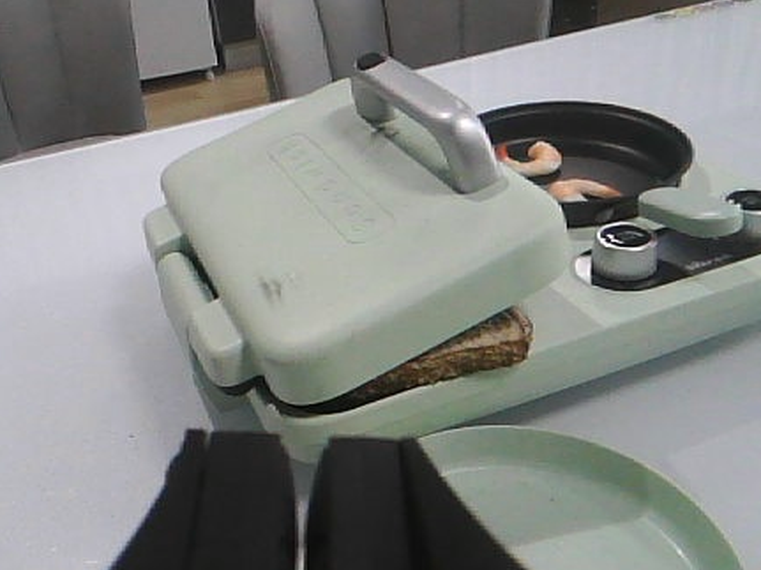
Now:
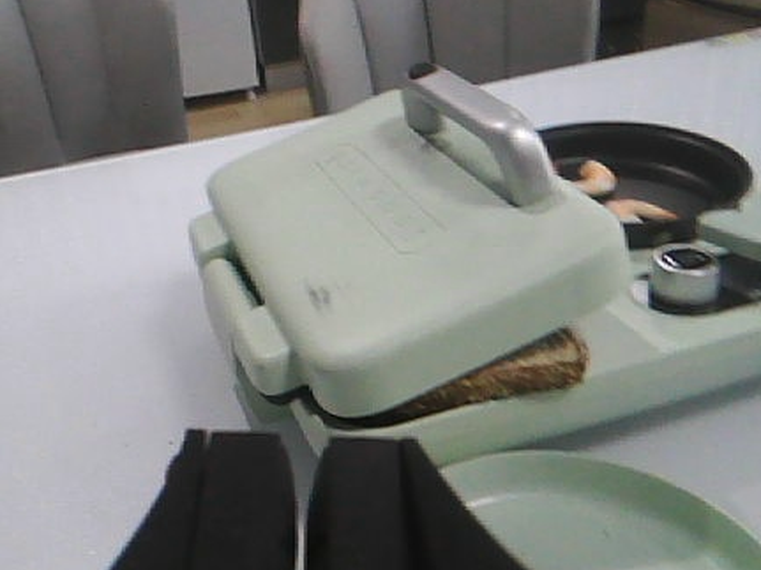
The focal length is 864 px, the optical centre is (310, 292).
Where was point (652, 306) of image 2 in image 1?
[594, 282]
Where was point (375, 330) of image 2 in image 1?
[326, 318]
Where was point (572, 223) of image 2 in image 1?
[515, 208]
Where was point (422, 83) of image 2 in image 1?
[370, 73]
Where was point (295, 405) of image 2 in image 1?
[252, 395]
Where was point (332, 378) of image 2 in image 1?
[286, 368]
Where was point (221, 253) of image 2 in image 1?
[175, 247]
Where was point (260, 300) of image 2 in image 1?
[215, 293]
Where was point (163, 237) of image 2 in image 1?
[122, 228]
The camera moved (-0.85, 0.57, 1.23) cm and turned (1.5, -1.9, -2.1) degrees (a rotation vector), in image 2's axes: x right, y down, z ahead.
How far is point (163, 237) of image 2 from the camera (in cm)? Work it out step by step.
In image 1: (122, 228)
Lens distortion: small
With the camera's turn undone = (122, 228) rotated by (-1.5, 1.9, 2.1) degrees = (154, 245)
Parallax in x = 154 - 163 = -9 px, too small to triangulate
Depth by eye ~ 72.2 cm
